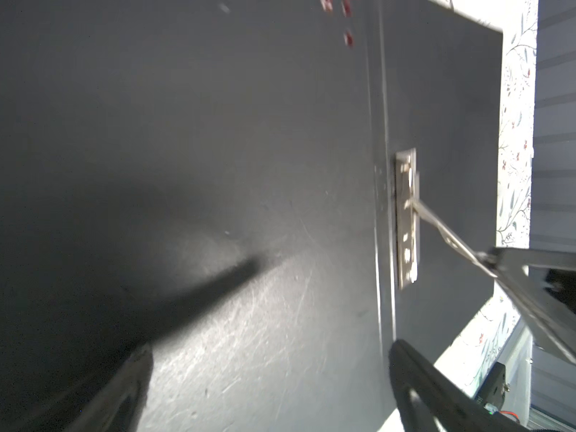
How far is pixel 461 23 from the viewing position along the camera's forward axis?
0.767 ft

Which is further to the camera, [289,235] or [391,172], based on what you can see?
[391,172]

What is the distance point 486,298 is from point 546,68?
1.208ft

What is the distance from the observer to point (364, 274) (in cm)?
17.4

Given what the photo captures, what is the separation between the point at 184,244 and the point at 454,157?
0.845 feet

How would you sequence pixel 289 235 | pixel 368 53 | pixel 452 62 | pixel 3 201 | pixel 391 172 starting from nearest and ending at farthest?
pixel 3 201 < pixel 289 235 < pixel 368 53 < pixel 391 172 < pixel 452 62

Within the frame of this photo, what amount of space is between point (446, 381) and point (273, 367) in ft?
0.281

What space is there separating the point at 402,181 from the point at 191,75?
0.519ft

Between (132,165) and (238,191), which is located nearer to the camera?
(132,165)

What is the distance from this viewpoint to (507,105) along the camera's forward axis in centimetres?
33.4

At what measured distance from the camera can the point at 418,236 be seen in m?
0.213

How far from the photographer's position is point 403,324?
0.215m

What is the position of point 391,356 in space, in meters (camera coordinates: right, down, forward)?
(0.039, 0.050, 0.096)

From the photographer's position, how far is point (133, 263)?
8.8 centimetres

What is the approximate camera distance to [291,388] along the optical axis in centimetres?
14.2

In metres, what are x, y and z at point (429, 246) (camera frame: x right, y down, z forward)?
(0.126, 0.026, 0.229)

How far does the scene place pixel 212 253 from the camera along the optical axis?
0.351 ft

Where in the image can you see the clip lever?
(447, 233)
